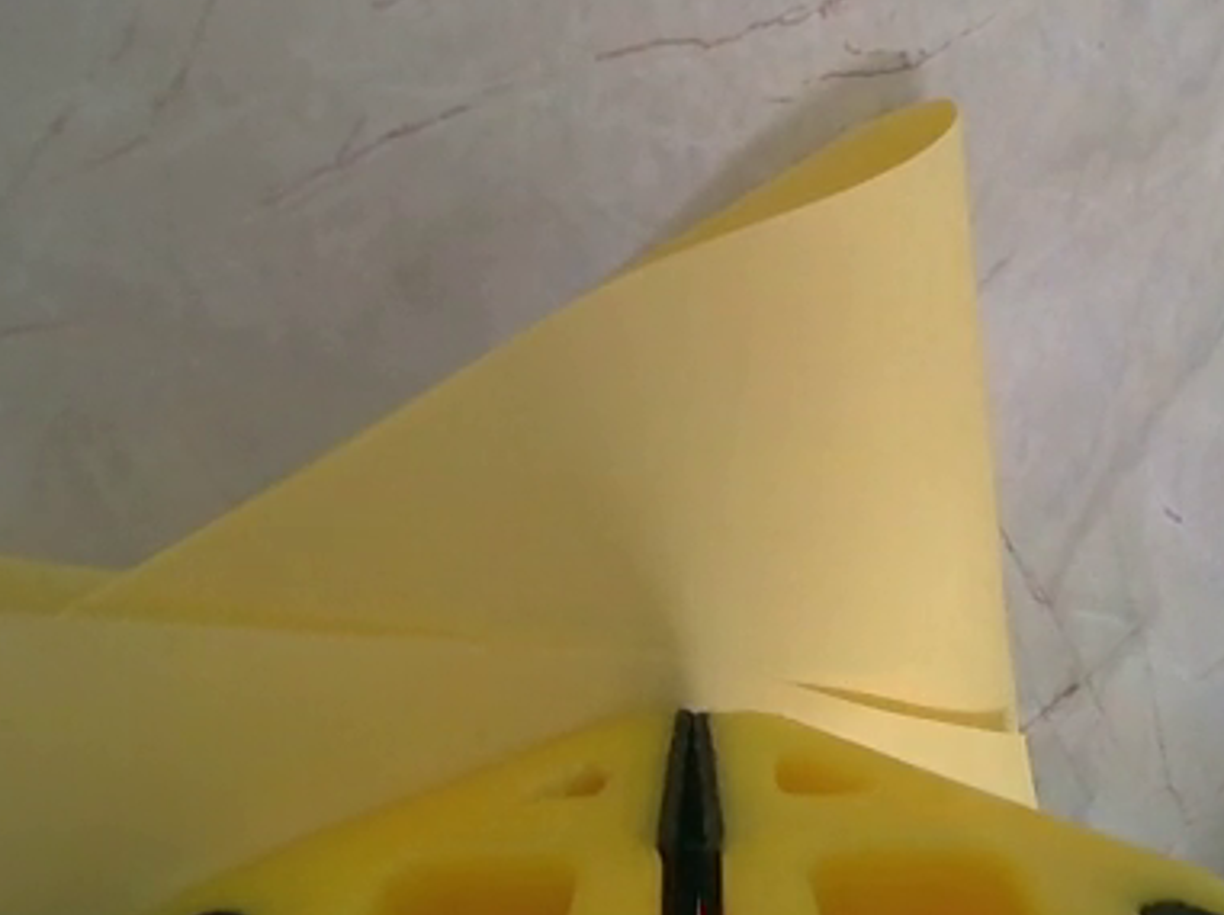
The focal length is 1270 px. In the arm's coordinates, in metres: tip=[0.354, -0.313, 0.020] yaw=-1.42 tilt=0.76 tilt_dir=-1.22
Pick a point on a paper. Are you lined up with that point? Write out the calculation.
Paper: pixel (759, 457)
Where the gripper would land if lowered vertically: (671, 766)
Gap right in the picture ≈ 0.007 m
Gap up in the picture ≈ 0.024 m
Picture right, in the arm's axes = (cos(yaw), sin(yaw)) = (cos(-1.42), sin(-1.42)) = (0.150, -0.989)
Picture up, in the arm's axes = (-sin(yaw), cos(yaw)) = (0.989, 0.150)
Move = gap right × picture right + gap up × picture up = 0.007 × (0.150, -0.989) + 0.024 × (0.989, 0.150) = (0.025, -0.003) m
Goal = tip + move = (0.354, -0.313) + (0.025, -0.003) = (0.379, -0.316) m
Distance to move = √(0.025² + (-0.003)²) = 0.025 m
Lined up (within 0.02 m)? 0.025 ≥ 0.02, so no
